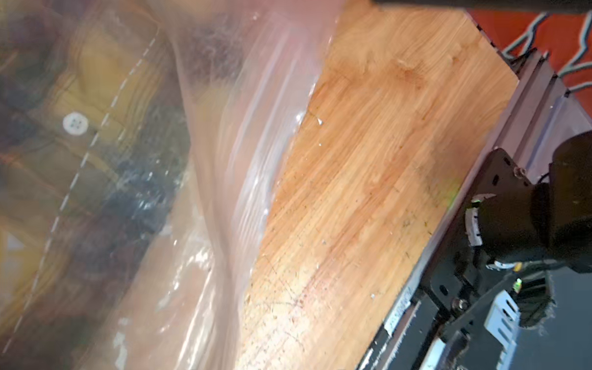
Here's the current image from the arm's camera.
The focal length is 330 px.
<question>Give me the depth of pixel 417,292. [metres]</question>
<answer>0.299 m from the camera.</answer>
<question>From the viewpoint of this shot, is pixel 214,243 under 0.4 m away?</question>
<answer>yep</answer>
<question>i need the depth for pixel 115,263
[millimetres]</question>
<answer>The camera is 197 mm from pixel 115,263.</answer>
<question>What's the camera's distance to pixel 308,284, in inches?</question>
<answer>That's 10.0 in.</answer>
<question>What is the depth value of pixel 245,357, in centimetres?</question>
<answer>The camera is 21.7 cm from pixel 245,357.</answer>
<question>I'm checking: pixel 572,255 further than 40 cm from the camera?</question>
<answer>nope</answer>
